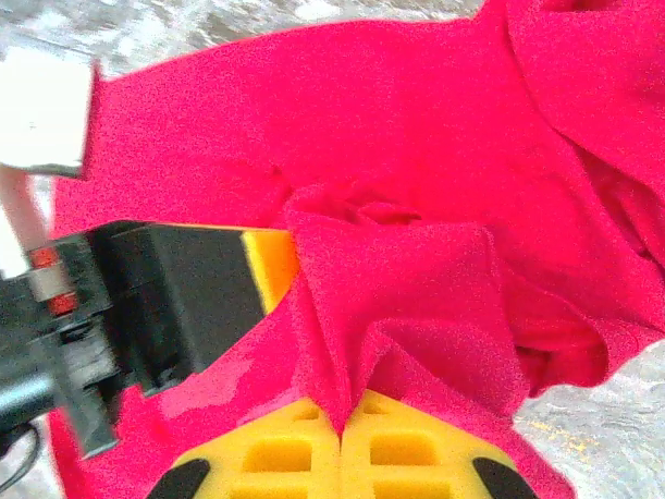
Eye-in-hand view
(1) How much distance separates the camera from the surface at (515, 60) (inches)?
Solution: 10.0 inches
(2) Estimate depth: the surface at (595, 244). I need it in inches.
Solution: 8.5 inches
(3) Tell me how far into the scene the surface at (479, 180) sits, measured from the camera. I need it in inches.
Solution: 10.2 inches
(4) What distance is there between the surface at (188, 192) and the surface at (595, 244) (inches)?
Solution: 12.0 inches
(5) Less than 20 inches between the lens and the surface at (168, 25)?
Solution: yes
